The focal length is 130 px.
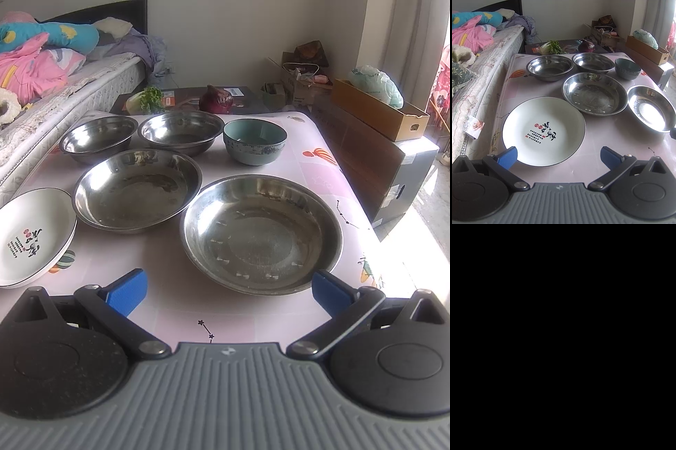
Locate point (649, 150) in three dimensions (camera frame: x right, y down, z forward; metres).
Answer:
(0.218, 0.095, 0.262)

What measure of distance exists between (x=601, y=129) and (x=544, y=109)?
0.497 ft

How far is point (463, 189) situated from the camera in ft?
0.136

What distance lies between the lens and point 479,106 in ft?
1.257

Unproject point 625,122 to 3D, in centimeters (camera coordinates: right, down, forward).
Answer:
(16.5, 2.8, 31.9)

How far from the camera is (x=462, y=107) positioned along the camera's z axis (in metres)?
0.260

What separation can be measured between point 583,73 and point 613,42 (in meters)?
1.452

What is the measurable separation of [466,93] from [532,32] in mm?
1377

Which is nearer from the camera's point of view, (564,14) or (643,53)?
(643,53)

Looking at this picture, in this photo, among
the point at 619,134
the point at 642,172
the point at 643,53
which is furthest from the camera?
the point at 643,53

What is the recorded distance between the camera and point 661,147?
0.873 feet

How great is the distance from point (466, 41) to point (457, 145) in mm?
634

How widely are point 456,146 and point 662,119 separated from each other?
58.3cm

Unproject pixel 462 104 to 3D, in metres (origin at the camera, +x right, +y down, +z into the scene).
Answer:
(-0.272, -0.024, 0.264)

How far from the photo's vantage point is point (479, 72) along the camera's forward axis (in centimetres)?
40.4

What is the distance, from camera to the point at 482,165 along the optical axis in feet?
0.248

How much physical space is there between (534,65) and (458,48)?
0.441 m

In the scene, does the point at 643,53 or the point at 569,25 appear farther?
the point at 569,25

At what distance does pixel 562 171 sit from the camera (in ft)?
0.780

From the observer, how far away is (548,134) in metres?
0.283

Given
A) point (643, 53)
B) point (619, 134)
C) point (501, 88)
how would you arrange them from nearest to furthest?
1. point (619, 134)
2. point (501, 88)
3. point (643, 53)

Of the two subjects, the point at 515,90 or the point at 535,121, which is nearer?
the point at 535,121

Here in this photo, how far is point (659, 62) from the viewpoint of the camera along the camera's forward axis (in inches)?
30.60
